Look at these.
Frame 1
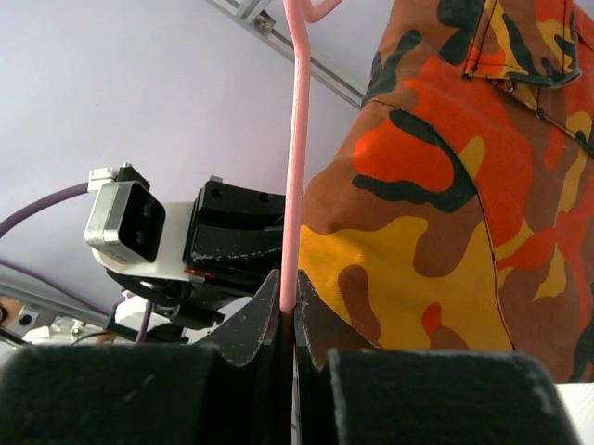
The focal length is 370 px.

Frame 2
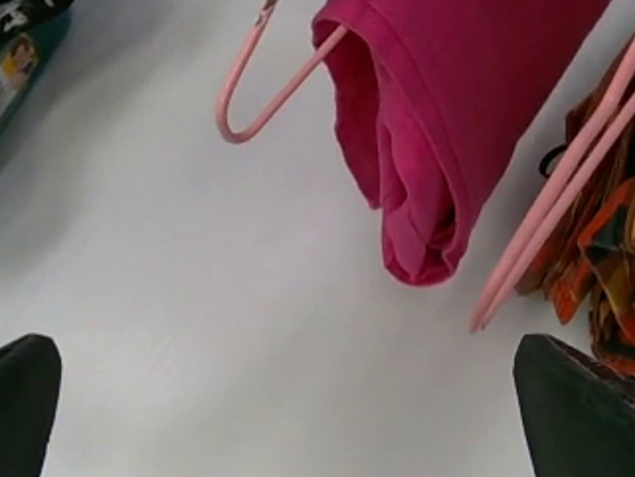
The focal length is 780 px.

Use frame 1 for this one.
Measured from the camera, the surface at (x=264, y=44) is 72 centimetres away.
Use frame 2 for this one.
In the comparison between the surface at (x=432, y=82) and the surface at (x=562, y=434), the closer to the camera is the surface at (x=562, y=434).
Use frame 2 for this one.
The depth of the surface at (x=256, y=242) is 63 centimetres.
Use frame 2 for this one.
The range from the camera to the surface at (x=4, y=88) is 70 centimetres.
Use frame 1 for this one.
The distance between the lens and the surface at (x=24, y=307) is 78 centimetres.
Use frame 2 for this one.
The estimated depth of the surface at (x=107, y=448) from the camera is 58 centimetres.
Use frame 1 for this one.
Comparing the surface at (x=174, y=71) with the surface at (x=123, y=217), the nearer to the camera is the surface at (x=123, y=217).
